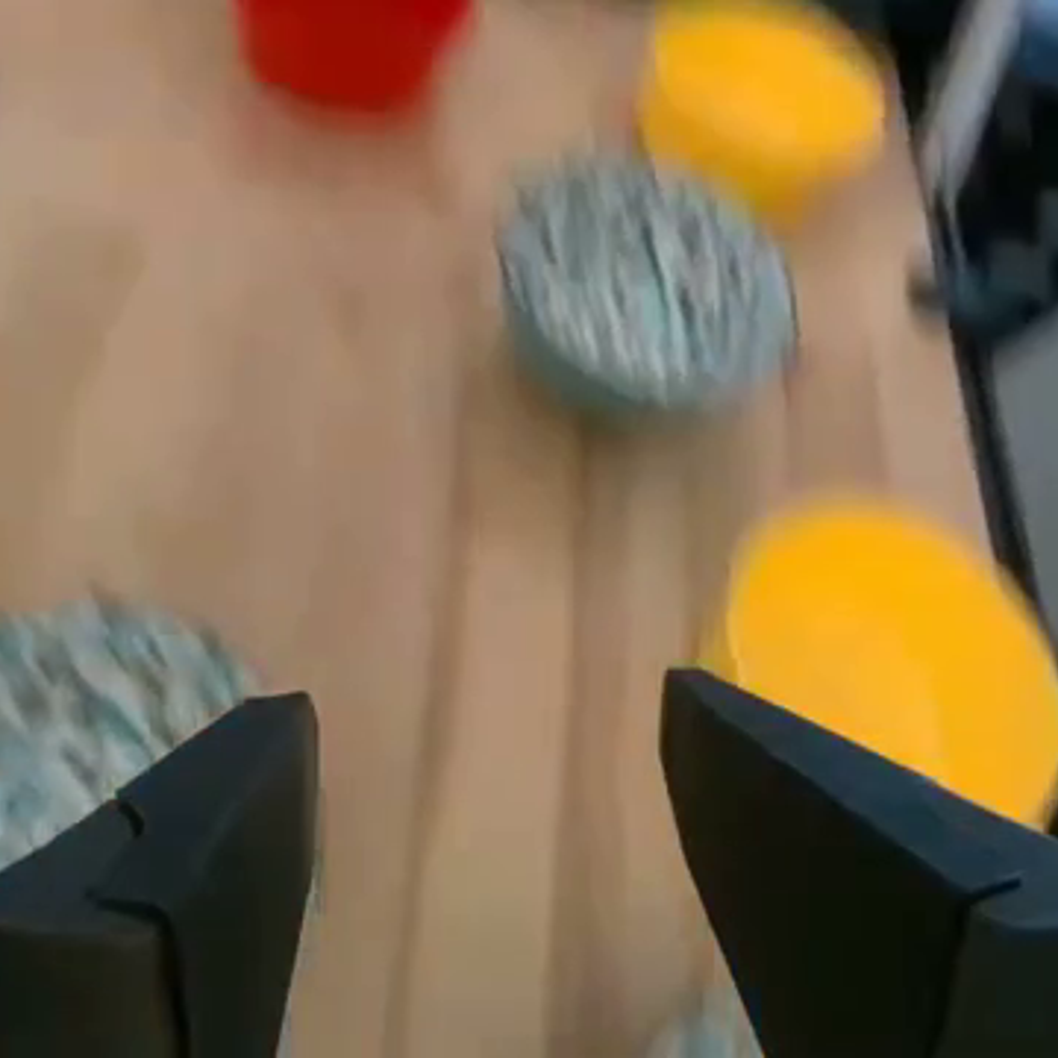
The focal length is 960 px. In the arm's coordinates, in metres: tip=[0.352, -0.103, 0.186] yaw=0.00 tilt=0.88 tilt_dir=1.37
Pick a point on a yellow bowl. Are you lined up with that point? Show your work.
Yellow bowl: pixel (877, 633)
Spot straight below the gripper: (272, 925)
Error right in the picture ≈ 0.214 m
Error up in the picture ≈ 0.103 m
Picture right, in the arm's axes = (cos(yaw), sin(yaw)) = (cos(0.00), sin(0.00)) = (1.000, 0.000)
Picture up, in the arm's axes = (-sin(yaw), cos(yaw)) = (0.000, 1.000)
Move = error right * picture right + error up * picture up = 0.214 * (1.000, 0.000) + 0.103 * (0.000, 1.000) = (0.214, 0.103) m
Goal = tip + move = (0.352, -0.103) + (0.214, 0.103) = (0.566, 0.000) m
Length of the move = sqrt(0.214^2 + 0.103^2) = 0.237 m
Lined up (within 0.02 m)? 0.237 >= 0.02, so no
